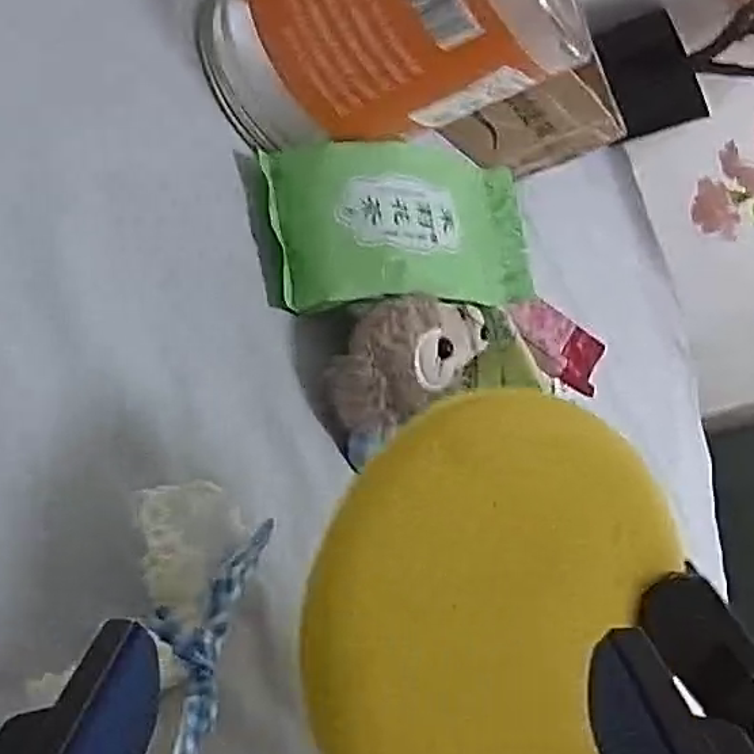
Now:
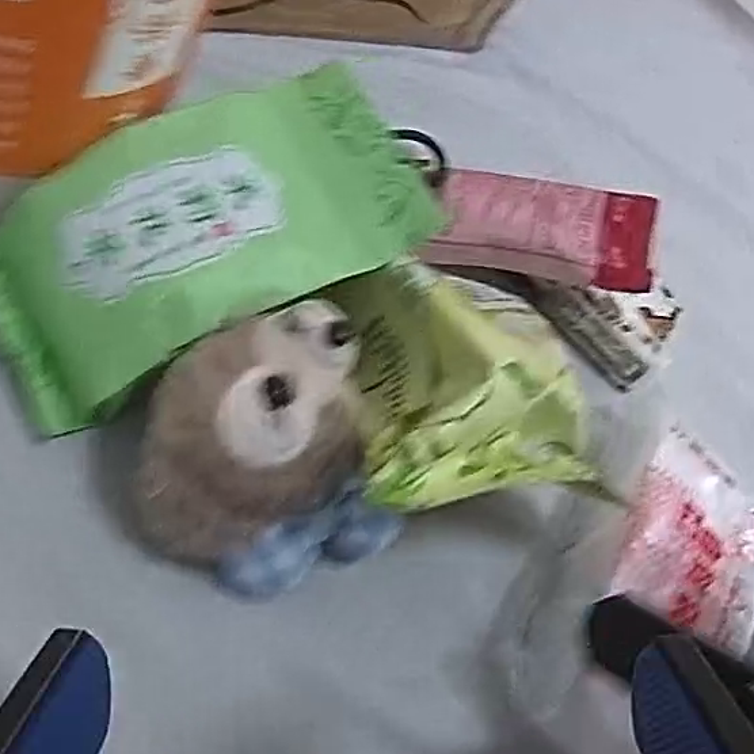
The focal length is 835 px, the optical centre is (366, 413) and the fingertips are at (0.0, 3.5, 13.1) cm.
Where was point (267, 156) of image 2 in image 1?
[460, 207]
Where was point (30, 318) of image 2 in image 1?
[289, 223]
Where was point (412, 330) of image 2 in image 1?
[501, 352]
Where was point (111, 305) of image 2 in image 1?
[365, 247]
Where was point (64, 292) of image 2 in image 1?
[334, 222]
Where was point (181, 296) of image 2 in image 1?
[403, 264]
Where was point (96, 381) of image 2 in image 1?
[332, 288]
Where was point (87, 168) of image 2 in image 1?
[371, 154]
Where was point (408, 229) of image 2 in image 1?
[511, 292]
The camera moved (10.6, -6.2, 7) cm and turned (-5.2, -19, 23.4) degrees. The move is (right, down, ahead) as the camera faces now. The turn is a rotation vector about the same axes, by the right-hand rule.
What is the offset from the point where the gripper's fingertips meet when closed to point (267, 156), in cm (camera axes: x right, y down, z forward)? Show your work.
In image 1: (460, 207)
Lens distortion: small
With the camera's turn undone = (460, 207) rotated by (5.2, 19, -23.4) degrees = (640, 23)
Parallax in x = 640 - 267 = 373 px
Pixels from centre = 640 - 366 = 274 px
Depth = (focal length * move right - pixels from centre * move ahead) / parallax = (835 * 10.6 - 274 * 7) / 373 = (8851 - 1918) / 373 = 6933 / 373 = 18.6 cm
Right of the camera ~ -2.3 cm
Down from the camera ~ -6.0 cm
From the fingertips = (right, down, depth) - fingertips = (-2.3, -6.0, 18.6) - (0.0, 3.5, 13.1) = (-2.3, -9.5, 5.5) cm
Between the fingers? no
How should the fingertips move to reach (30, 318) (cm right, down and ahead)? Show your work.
In image 1: (289, 223)
Lens distortion: noticeable, but triangulation still works here
With the camera's turn undone = (289, 223) rotated by (5.2, 19, -23.4) degrees = (475, 132)
Parallax in x = 475 - 30 = 445 px
Pixels from centre = 475 - 366 = 109 px
Depth = (focal length * move right - pixels from centre * move ahead) / parallax = (835 * 10.6 - 109 * 7) / 445 = (8851 - 763) / 445 = 8088 / 445 = 18.2 cm
Right of the camera ~ -7.8 cm
Down from the camera ~ -2.2 cm
From the fingertips = (right, down, depth) - fingertips = (-7.8, -2.2, 18.2) - (0.0, 3.5, 13.1) = (-7.8, -5.7, 5.1) cm
Between the fingers? no
